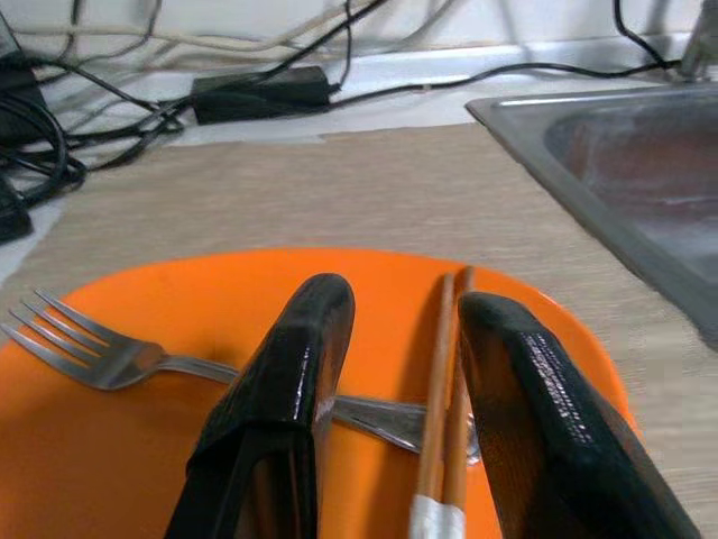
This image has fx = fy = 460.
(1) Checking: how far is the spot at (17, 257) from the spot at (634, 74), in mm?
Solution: About 618mm.
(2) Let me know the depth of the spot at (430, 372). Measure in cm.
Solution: 18.8cm from the camera.
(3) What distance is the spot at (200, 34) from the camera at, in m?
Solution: I'd estimate 0.453m.
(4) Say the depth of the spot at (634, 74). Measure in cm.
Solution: Its depth is about 52.0cm.
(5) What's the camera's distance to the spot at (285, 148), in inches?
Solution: About 15.5in from the camera.
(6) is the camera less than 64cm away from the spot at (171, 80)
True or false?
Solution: true
